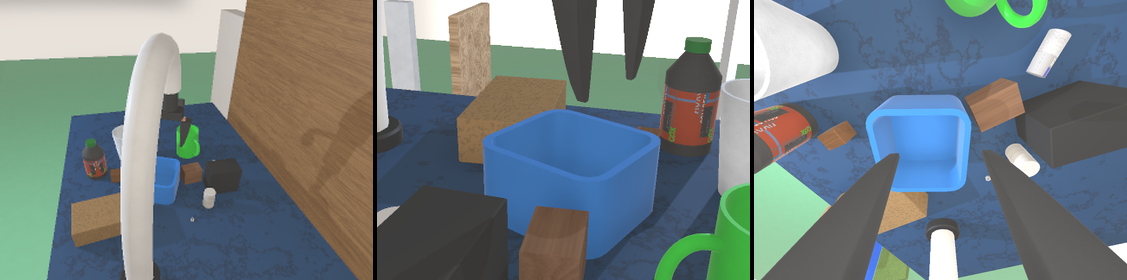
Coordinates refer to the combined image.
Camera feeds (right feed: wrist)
Input: How much distance separates the camera from the cup at pixel (788, 49) (metres)?
Output: 0.124
Input: How much distance separates the camera from the cylinder at pixel (1022, 159) (metres)?
Output: 0.235
Input: How much distance separates the camera from the bin at pixel (922, 141) (metres)?
Output: 0.266
Input: How much distance separates the camera from the surface at (914, 153) (metres)?
Output: 0.278
Input: How much distance separates the camera from the block at pixel (995, 104) (metres)?
Output: 0.186
Input: How much distance separates the camera from the surface at (973, 234) (metres)?
Output: 0.417
Input: Please tell me the depth of the battery at pixel (1048, 52) as seen from the camera. Answer in metres.
Output: 0.183
